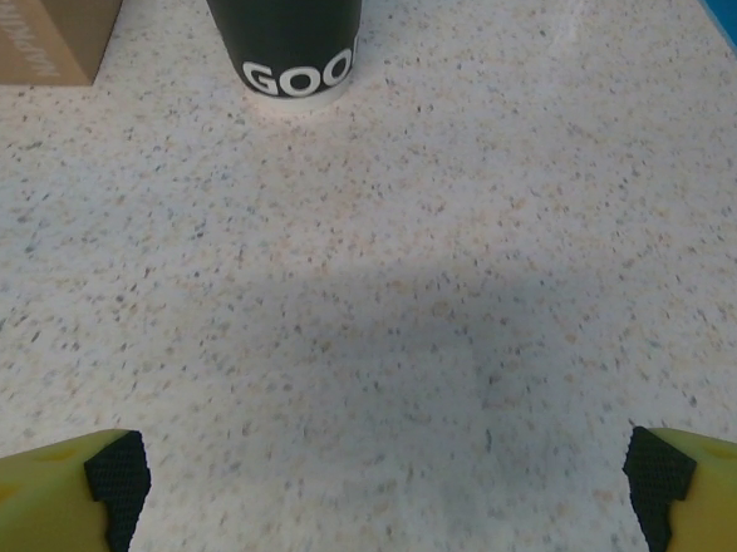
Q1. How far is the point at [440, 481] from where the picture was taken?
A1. 180 millimetres

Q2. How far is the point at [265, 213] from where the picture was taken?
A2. 230 millimetres

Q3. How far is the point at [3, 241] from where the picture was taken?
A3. 221 millimetres

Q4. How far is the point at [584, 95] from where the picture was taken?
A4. 270 millimetres

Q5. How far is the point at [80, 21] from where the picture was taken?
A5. 252 millimetres

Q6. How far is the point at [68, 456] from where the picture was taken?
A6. 81 millimetres

